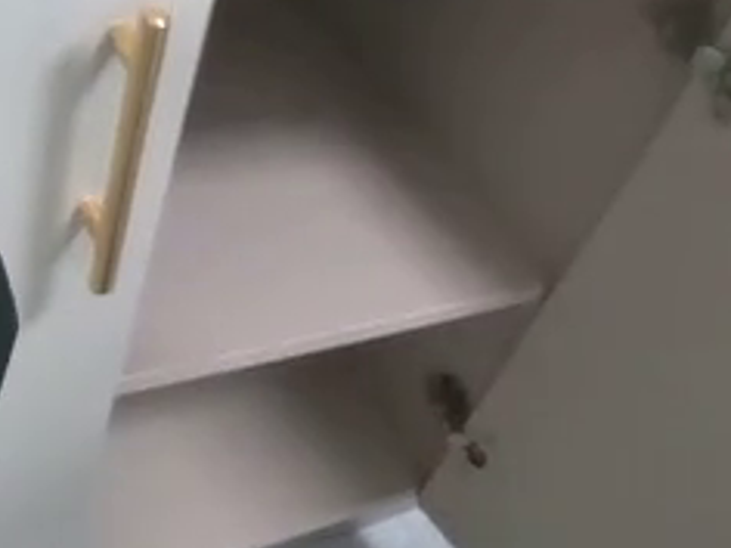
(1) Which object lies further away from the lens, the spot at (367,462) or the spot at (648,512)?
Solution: spot at (367,462)
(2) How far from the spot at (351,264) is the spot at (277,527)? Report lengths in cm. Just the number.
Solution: 29.1
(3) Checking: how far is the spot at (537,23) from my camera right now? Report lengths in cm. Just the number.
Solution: 79.9
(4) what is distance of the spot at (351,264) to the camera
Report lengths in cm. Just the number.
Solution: 77.2
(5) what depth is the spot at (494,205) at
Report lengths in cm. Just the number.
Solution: 87.0
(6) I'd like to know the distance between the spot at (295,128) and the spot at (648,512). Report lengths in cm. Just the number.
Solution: 43.1
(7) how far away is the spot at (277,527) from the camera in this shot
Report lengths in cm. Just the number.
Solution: 91.7
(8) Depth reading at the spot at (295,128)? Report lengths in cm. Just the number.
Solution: 87.8
